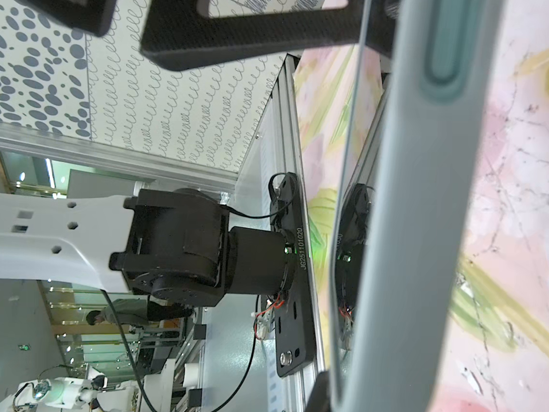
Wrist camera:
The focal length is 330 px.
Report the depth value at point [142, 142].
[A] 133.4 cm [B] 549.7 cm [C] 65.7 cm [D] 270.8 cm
[C] 65.7 cm
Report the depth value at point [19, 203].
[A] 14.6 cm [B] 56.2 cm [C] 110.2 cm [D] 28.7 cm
[D] 28.7 cm
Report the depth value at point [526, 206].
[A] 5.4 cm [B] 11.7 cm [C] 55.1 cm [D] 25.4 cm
[B] 11.7 cm
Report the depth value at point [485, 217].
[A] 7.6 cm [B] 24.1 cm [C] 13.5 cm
[C] 13.5 cm
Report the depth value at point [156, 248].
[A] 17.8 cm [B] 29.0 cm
[B] 29.0 cm
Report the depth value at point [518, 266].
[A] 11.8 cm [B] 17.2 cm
[A] 11.8 cm
